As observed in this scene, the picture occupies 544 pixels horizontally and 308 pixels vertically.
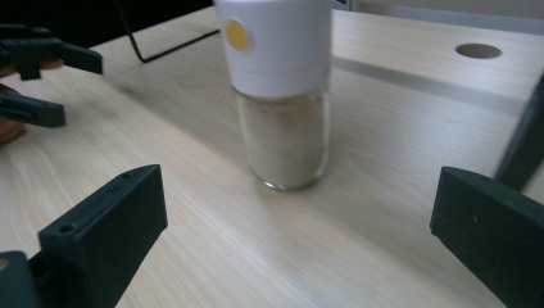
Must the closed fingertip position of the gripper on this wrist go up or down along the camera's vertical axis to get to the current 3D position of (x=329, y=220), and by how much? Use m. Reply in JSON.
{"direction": "down", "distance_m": 0.031}

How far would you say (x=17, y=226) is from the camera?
193 mm

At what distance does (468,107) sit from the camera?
0.773ft

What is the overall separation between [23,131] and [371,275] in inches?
13.77

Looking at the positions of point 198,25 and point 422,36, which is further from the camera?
point 198,25

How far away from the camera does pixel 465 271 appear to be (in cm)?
13.8

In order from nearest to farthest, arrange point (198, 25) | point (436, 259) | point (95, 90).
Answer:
point (436, 259), point (95, 90), point (198, 25)

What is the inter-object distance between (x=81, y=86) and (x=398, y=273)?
0.408 m

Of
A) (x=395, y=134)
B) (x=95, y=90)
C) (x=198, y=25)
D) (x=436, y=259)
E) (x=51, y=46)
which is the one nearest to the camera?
(x=436, y=259)

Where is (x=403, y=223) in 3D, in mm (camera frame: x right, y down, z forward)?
(77, 40, 161)

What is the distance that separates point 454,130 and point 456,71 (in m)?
0.104

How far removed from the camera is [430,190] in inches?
6.94

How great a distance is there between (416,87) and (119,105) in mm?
310

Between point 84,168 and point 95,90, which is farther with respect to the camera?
point 95,90

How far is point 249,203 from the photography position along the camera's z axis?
0.185 metres

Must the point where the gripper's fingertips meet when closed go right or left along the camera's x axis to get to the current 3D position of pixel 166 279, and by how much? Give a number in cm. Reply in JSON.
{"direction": "left", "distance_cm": 6.7}

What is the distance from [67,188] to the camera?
0.216 m

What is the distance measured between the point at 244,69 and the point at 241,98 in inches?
0.66

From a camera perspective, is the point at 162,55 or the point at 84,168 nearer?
the point at 84,168

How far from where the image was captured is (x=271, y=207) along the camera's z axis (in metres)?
0.180

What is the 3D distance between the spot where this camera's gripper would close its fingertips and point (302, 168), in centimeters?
6.8

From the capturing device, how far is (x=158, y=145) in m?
0.244

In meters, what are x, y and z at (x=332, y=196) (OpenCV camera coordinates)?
(0.040, 0.027, 0.181)

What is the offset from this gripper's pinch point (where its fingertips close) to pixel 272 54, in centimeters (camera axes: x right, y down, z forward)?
(-0.8, -5.5, 1.7)

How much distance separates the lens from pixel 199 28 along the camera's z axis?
48.4 centimetres

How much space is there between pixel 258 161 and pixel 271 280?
0.226 feet

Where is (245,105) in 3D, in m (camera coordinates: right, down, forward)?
(-0.014, -0.027, 0.151)
